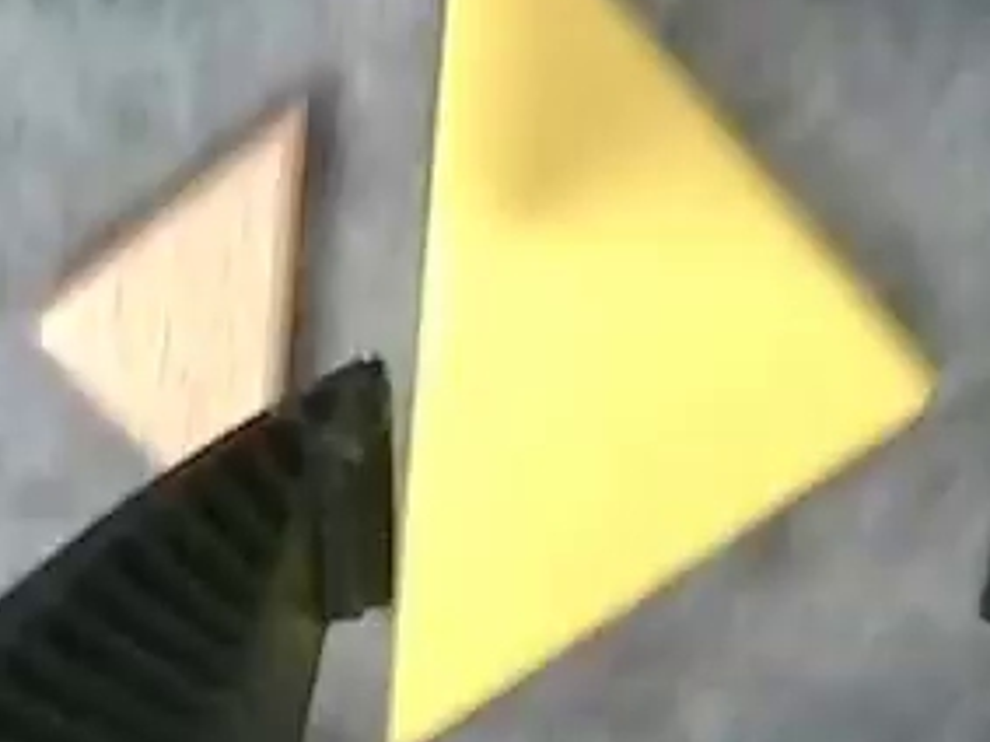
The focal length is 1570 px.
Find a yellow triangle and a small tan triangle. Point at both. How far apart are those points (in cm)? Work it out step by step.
Yellow triangle: at (655, 355), depth ≈ 14.9 cm
Small tan triangle: at (176, 323), depth ≈ 15.2 cm
Gap across the image ≈ 4.6 cm
Depth gap = 15.2 - 14.9 = 0.3 cm
Distance = √(gap across the image² + depth gap²) = √(4.6² + 0.3²) = 4.6 cm
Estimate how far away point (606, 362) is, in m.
0.150
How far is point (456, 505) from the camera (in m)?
0.155
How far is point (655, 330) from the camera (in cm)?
14.9
